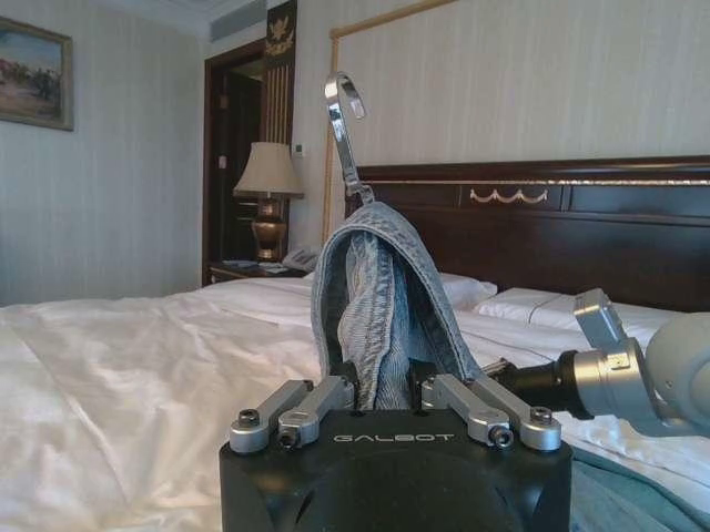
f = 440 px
Question: how far away is the spot at pixel <113, 53> from the camera in this shot
Answer: Roughly 3.08 m.

Question: Looking at this photo, what's the depth of the spot at pixel <614, 367>?
Answer: Roughly 0.39 m.

Question: Say how far the spot at pixel <113, 53> is from the spot at pixel <659, 53>.
Answer: Roughly 3.28 m.

